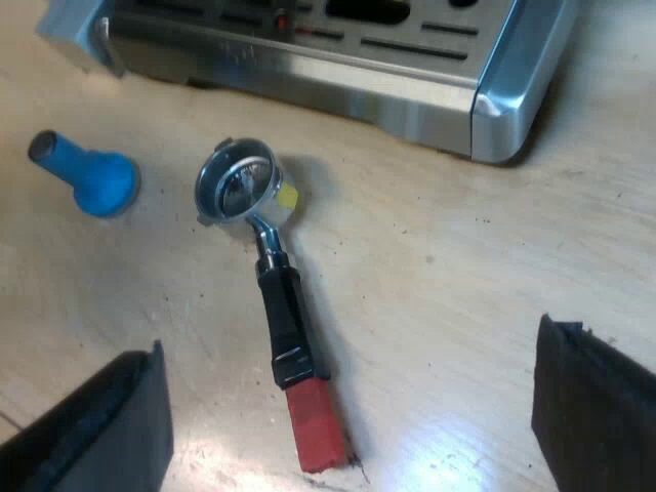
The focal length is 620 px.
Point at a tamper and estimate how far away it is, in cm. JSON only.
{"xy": [97, 179], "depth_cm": 44.4}
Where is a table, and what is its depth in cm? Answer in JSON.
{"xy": [441, 267], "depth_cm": 36.6}
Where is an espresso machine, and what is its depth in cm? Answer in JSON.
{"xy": [338, 87], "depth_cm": 37.3}
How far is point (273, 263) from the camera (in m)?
0.38
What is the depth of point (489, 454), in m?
0.32
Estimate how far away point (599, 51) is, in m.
0.38
